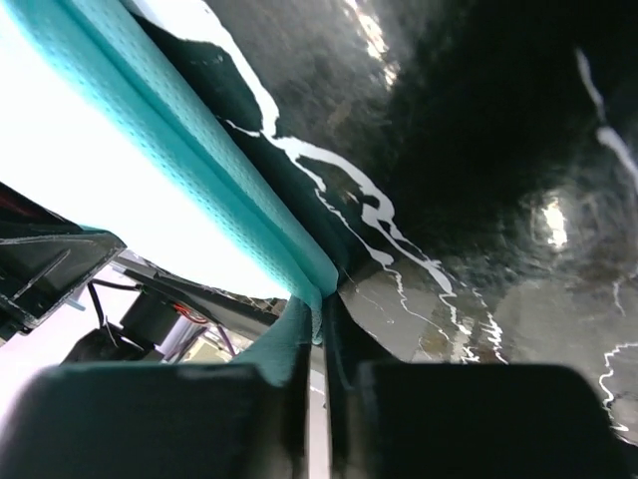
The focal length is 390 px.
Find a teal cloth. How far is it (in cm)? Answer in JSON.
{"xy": [92, 40], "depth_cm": 6.7}
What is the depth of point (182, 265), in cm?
21.8
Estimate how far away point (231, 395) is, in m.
0.033
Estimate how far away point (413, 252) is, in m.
0.091
